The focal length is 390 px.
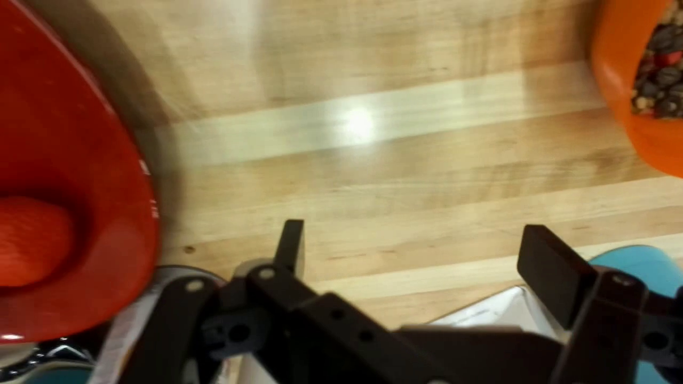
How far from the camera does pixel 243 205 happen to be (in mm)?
210

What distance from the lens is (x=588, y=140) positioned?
0.668 ft

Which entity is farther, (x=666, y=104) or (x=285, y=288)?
(x=666, y=104)

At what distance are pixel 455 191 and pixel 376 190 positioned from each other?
0.04m

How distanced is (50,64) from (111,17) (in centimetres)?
3.0

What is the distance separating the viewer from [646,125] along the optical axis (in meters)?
0.19

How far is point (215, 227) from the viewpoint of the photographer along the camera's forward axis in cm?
21.8

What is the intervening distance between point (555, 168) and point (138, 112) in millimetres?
213

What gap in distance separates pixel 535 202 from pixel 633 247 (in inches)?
3.32

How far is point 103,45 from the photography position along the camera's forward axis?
15.9cm

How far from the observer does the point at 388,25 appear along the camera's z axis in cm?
16.3

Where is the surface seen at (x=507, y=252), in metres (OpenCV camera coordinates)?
(0.104, 0.038, 0.247)

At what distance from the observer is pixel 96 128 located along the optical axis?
0.17 m

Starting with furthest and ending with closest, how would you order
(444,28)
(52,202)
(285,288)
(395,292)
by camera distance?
(395,292), (52,202), (444,28), (285,288)

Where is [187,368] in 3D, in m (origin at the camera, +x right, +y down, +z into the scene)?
(-0.031, 0.035, 0.079)

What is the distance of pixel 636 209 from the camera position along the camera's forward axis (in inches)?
9.29

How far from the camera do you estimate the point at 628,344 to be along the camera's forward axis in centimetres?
8.3

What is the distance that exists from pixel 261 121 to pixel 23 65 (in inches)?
3.72

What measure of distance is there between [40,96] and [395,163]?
16.0 centimetres

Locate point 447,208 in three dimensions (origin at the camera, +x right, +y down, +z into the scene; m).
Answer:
(0.060, 0.009, 0.223)

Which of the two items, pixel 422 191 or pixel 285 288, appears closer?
pixel 285 288

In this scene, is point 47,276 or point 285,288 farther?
point 47,276

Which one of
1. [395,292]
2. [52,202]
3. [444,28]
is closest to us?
[444,28]
